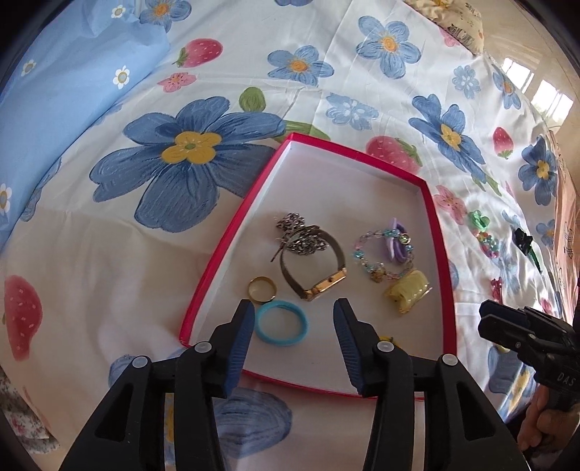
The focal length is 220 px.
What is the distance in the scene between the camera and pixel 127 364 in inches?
4.54

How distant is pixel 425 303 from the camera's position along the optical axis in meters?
0.194

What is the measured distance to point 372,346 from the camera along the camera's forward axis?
0.259 ft

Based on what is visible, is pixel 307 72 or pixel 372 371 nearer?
pixel 372 371

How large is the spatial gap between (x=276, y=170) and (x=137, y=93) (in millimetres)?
366

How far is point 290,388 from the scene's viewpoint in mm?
124

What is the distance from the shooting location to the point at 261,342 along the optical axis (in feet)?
0.500

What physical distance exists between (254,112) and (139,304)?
33.2 cm

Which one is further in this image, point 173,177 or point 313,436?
point 173,177

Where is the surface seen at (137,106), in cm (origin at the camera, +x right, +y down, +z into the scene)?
(-28.5, -25.9, 27.0)

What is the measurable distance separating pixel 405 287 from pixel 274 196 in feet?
0.525

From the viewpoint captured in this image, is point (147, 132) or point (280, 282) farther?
point (147, 132)

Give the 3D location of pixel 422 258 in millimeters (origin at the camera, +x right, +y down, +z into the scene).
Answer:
(149, 12, 227)

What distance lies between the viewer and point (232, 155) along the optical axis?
260 millimetres

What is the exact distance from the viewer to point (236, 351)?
0.082 metres

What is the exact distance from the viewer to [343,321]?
0.100 metres

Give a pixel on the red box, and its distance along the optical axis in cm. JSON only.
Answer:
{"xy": [232, 232], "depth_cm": 17.9}

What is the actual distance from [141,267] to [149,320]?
0.048 metres
